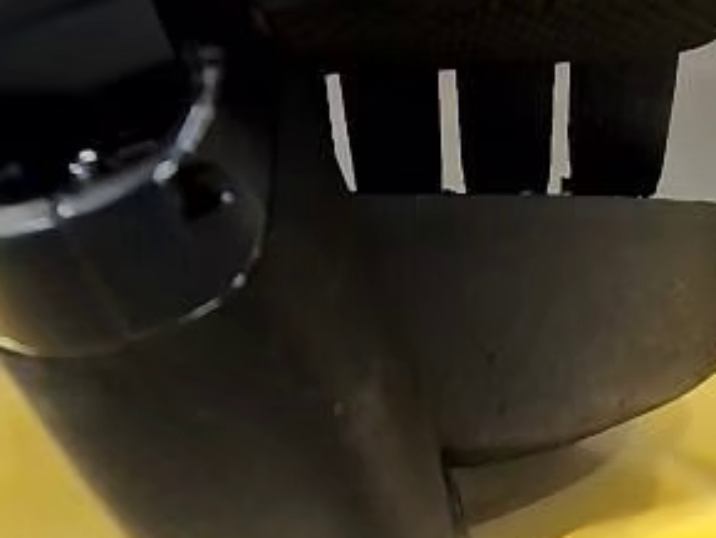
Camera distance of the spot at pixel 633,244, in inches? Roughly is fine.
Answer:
Estimated at 4 in.
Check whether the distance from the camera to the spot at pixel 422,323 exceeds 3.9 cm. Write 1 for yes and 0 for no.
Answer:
1
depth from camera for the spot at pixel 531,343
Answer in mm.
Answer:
Approximately 89 mm.
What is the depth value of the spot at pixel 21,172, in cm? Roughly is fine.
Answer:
It's 6 cm away.
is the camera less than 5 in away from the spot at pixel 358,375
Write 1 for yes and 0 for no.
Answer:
1
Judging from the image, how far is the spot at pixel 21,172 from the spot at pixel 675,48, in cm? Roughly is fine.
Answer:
My estimate is 7 cm.
